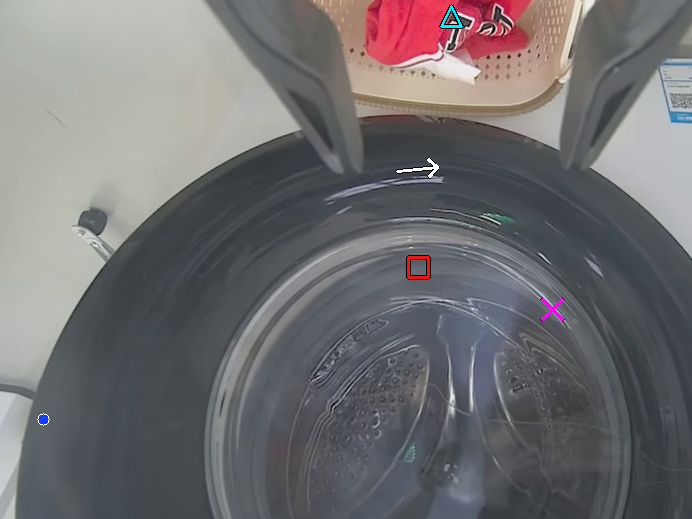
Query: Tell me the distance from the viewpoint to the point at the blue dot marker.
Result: 351 millimeters
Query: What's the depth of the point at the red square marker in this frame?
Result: 449 millimeters
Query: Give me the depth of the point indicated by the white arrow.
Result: 441 millimeters
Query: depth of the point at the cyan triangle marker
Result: 400 millimeters
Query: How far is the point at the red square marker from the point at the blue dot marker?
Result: 270 millimeters
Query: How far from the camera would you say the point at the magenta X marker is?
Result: 411 millimeters
